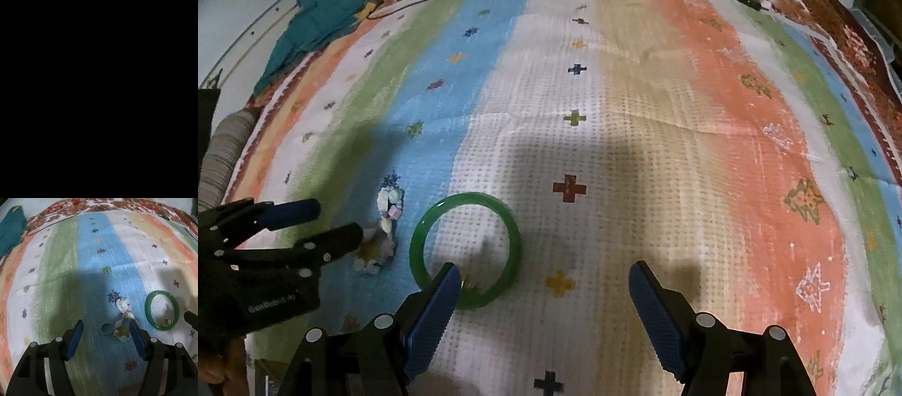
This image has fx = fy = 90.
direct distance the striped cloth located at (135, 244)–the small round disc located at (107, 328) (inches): 8.4
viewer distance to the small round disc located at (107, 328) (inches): 5.3
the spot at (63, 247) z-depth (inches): 8.6
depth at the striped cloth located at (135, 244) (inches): 7.9
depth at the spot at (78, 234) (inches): 9.5
